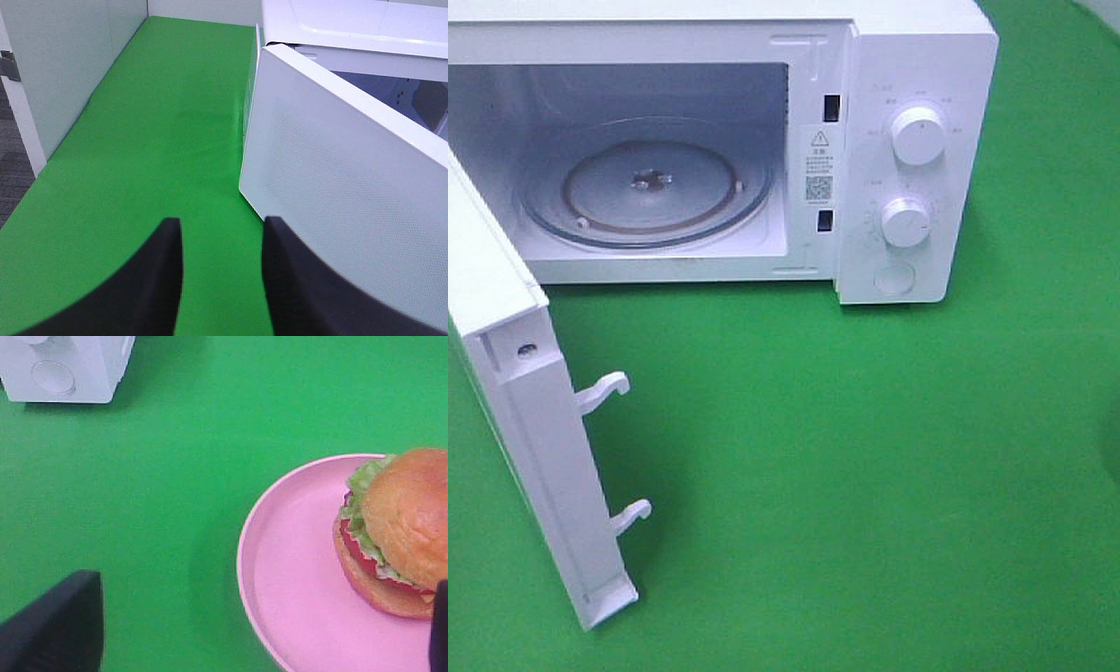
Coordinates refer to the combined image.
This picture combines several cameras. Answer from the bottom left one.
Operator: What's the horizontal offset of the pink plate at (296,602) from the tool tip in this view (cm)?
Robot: It's 2cm to the right.
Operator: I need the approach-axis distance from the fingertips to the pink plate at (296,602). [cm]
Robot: 22cm more.
